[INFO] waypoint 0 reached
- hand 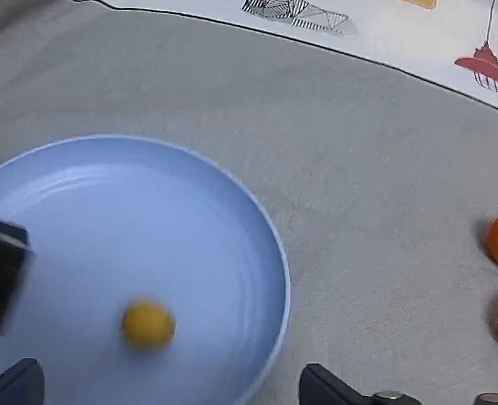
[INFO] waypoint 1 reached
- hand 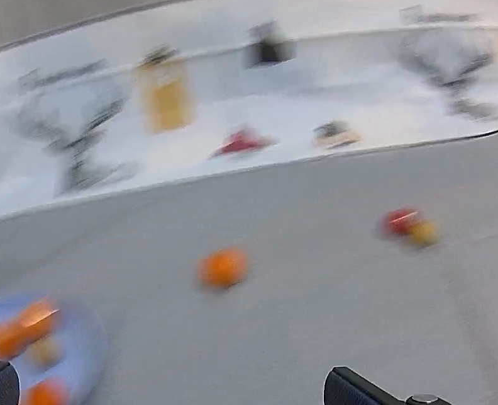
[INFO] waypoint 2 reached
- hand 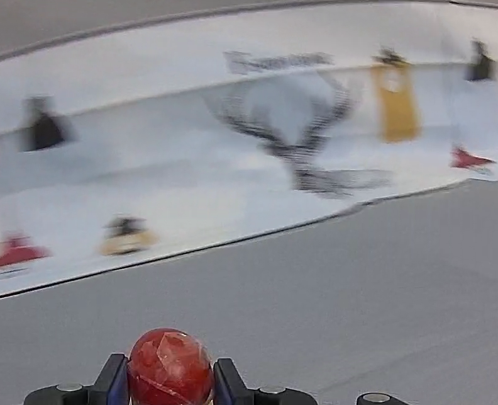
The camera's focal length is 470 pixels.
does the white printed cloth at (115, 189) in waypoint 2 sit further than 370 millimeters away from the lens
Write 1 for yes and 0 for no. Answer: 1
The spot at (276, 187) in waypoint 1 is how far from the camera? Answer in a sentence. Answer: It's about 598 millimeters away.
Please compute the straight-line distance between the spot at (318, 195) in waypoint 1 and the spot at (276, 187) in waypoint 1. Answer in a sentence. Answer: The distance is about 57 millimeters.
